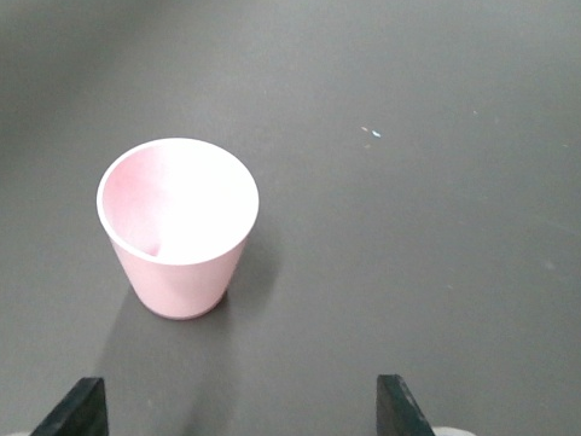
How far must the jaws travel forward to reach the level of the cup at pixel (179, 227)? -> 0.127 metres
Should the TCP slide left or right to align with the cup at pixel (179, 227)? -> left
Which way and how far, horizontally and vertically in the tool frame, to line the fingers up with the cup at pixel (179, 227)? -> left: 0.047 metres, then up: 0.053 metres
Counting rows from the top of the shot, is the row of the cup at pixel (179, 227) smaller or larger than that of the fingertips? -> smaller
